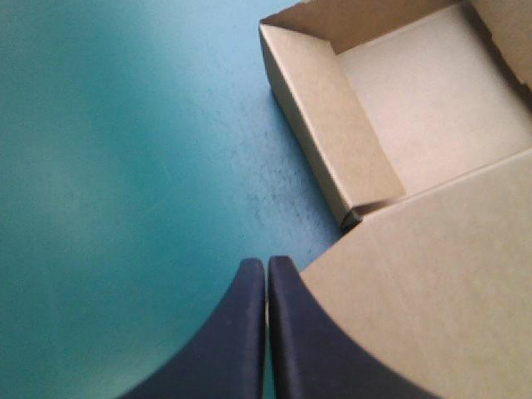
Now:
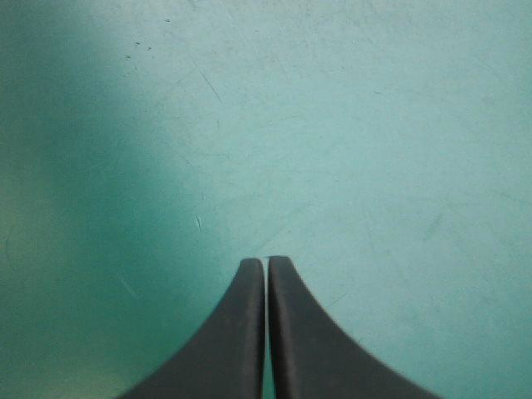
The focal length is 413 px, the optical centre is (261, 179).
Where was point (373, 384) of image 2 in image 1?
on the gripper
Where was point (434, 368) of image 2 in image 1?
out of view
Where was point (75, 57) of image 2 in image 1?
[172, 273]
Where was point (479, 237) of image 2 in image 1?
out of view
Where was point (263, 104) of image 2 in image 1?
hidden
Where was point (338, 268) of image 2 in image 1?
out of view
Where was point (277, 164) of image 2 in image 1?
hidden
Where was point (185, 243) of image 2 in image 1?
out of view
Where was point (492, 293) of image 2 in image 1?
out of view
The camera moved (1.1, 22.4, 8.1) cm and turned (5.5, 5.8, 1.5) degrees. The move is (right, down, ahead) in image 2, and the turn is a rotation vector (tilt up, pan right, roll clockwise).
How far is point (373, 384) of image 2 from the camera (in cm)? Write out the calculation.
Match in image 1: it moves with the camera, so can't triangulate
Estimated depth: about 6.1 cm
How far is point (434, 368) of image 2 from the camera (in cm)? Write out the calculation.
Match in image 1: out of view, so can't triangulate
Estimated depth: about 22.4 cm
